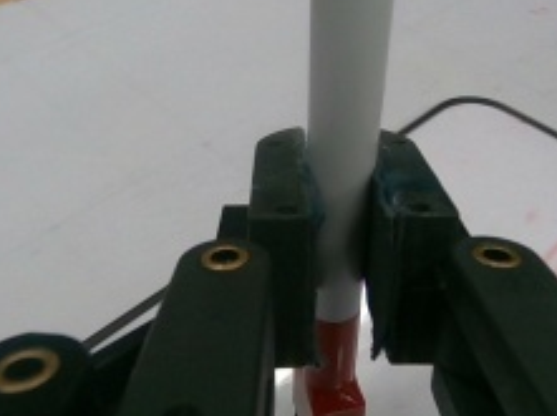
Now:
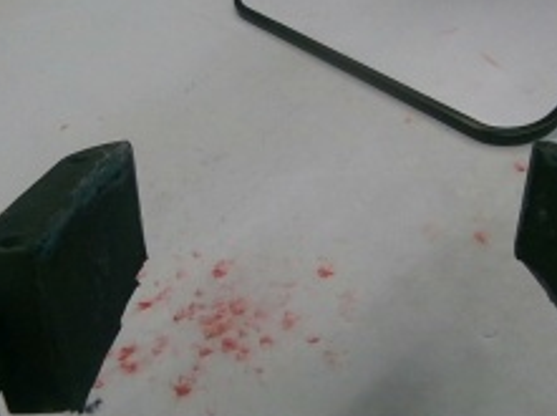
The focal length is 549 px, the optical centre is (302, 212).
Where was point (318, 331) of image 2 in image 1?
out of view
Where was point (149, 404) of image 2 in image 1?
out of view
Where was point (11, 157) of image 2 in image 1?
out of view
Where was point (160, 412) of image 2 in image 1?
out of view
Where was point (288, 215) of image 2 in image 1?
out of view
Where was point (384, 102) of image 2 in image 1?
out of view
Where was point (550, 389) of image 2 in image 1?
out of view
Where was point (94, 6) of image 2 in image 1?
out of view
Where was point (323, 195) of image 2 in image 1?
out of view
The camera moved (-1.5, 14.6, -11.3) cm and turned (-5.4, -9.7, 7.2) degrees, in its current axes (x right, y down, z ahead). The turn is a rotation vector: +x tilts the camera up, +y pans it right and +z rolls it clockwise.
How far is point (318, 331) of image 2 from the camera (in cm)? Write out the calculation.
Match in image 1: out of view, so can't triangulate
Depth by eye ≈ 14.9 cm
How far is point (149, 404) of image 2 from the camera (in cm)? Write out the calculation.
Match in image 1: out of view, so can't triangulate
Depth by eye ≈ 14.6 cm
